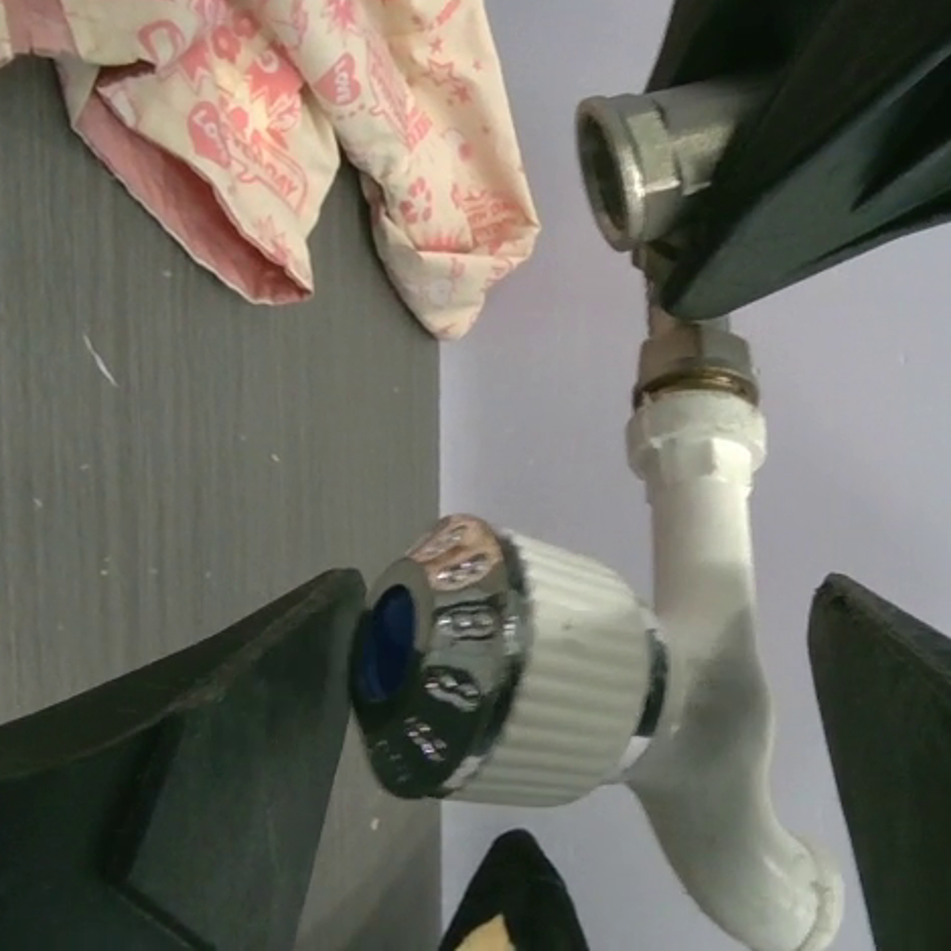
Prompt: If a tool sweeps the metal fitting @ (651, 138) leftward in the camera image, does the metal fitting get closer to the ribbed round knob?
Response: yes

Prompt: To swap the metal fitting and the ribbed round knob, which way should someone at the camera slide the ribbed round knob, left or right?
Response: right

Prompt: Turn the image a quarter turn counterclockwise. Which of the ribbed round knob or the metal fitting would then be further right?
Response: the ribbed round knob

